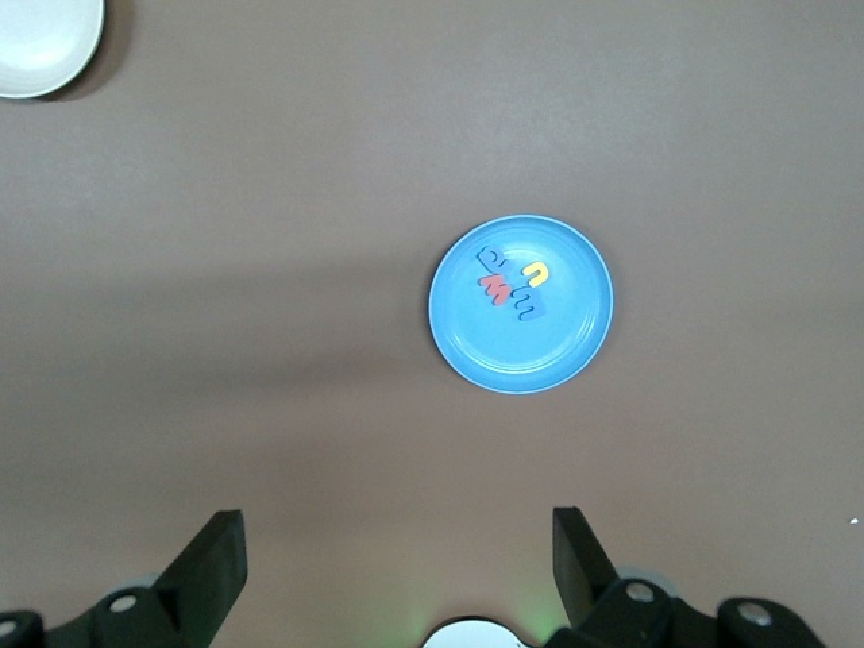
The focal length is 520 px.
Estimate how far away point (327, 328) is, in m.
0.592
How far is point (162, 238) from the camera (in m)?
0.567
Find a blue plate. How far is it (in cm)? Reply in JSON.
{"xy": [520, 296], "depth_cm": 57.4}
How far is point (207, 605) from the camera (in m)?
0.123
